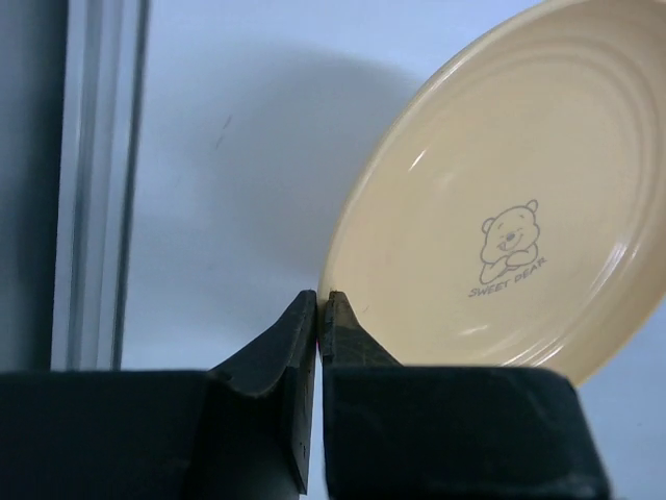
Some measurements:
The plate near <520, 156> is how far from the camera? 16.4 cm.
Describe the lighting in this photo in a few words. Dim, with a bluish tint
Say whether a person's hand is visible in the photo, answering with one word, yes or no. No
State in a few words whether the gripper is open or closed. Closed, or nearly closed
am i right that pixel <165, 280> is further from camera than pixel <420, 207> Yep.
